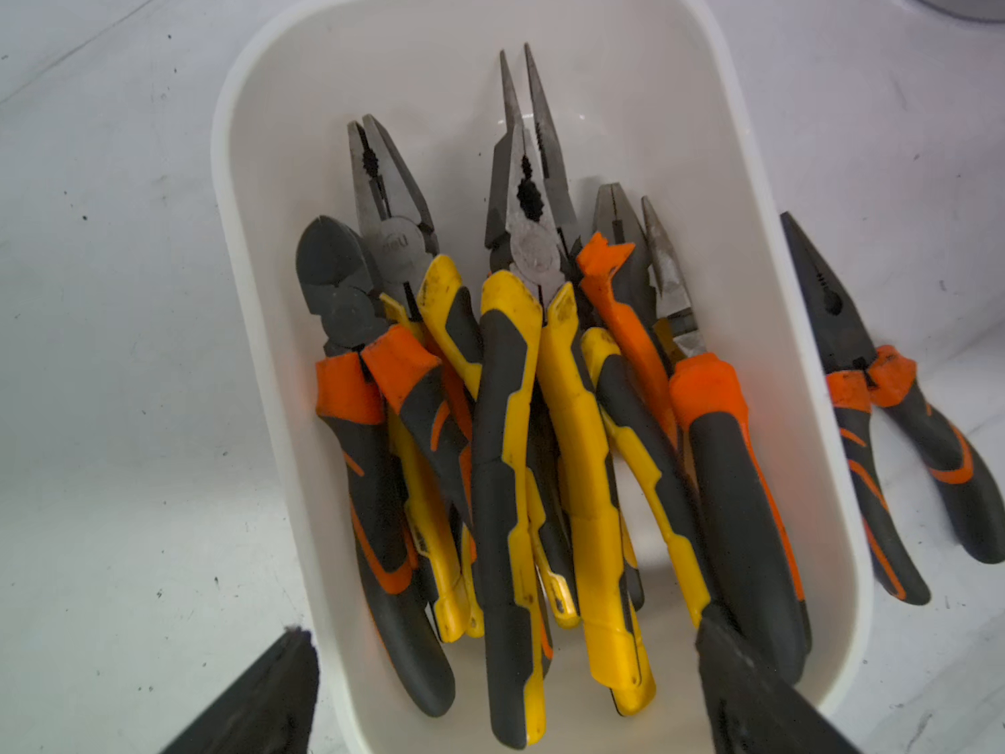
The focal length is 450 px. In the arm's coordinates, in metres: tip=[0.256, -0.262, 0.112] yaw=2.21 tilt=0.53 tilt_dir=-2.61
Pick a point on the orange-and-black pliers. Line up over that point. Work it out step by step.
Orange-and-black pliers: at (868, 374)
Going straight down, the gripper lands at: (489, 593)
Gap right in the image ≈ 0.161 m
Gap up in the image ≈ 0.061 m
Image right, in the arm's axes = (cos(yaw), sin(yaw)) = (cos(2.21), sin(2.21)) = (-0.597, 0.803)
Image up, in the arm's axes = (-sin(yaw), cos(yaw)) = (-0.803, -0.597)
Move = gap right × image right + gap up × image up = 0.161 × (-0.597, 0.803) + 0.061 × (-0.803, -0.597) = (-0.145, 0.093) m
Target = tip + move = (0.256, -0.262) + (-0.145, 0.093) = (0.111, -0.169) m
Distance to move = √((-0.145)² + 0.093²) = 0.172 m
Lined up already (within 0.02 m)? 0.172 ≥ 0.02, so no
